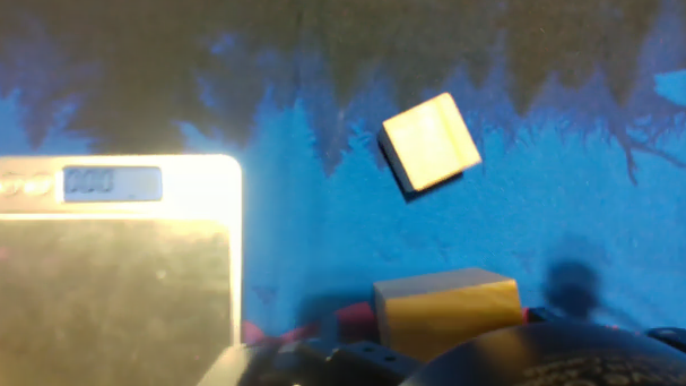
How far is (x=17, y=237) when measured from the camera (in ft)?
0.698

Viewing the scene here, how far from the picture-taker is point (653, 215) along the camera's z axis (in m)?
0.237

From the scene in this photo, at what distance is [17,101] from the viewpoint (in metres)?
0.227

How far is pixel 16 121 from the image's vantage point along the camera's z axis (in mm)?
227

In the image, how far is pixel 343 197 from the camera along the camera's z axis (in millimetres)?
231

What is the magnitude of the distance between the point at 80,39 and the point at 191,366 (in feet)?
0.496

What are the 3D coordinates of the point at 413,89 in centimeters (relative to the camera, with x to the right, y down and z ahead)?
(3.2, -4.7, 23.4)

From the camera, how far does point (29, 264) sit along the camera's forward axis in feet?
0.694

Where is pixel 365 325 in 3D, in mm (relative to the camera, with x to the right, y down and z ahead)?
(10, 60, 230)

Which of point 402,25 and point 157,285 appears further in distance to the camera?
point 402,25

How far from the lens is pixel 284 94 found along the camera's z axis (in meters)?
0.232

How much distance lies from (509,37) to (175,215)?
0.169 m

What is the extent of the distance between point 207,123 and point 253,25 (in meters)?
0.049

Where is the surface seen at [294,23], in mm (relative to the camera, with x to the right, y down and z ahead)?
(-22, -77, 233)

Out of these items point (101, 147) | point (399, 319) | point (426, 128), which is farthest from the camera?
point (101, 147)

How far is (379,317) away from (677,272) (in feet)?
0.467

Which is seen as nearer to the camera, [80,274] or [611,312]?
[80,274]

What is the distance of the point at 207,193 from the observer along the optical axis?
21.8 centimetres

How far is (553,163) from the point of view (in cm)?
23.6

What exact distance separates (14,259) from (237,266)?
9.1 cm

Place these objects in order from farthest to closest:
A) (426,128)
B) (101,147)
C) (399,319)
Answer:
(101,147) → (426,128) → (399,319)

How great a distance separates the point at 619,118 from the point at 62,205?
24.9cm

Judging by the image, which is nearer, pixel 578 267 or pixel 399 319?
pixel 399 319
